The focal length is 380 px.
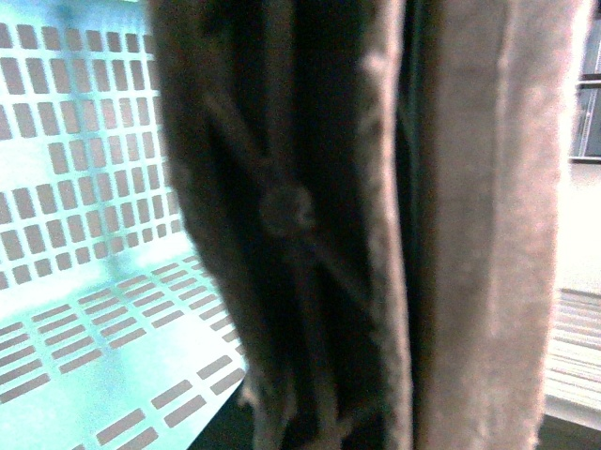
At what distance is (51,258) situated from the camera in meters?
0.263

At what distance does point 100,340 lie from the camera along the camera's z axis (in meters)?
0.242

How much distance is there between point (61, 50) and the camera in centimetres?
23.1

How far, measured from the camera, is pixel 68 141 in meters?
0.247
